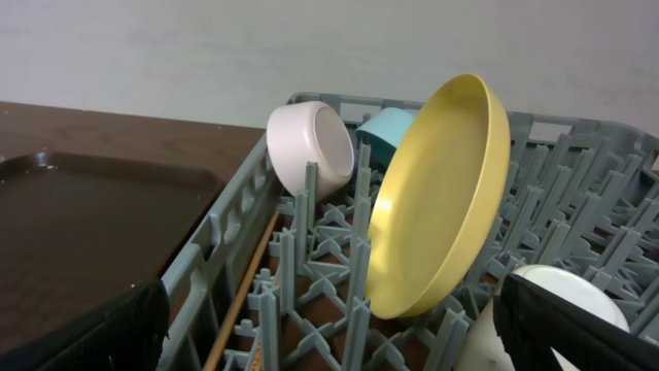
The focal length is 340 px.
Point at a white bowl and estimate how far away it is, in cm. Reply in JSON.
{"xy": [307, 135], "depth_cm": 34.1}
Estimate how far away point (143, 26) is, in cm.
56.6
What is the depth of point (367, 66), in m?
0.557
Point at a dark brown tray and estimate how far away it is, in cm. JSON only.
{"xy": [101, 214], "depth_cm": 38.2}
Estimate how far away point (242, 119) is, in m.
0.628
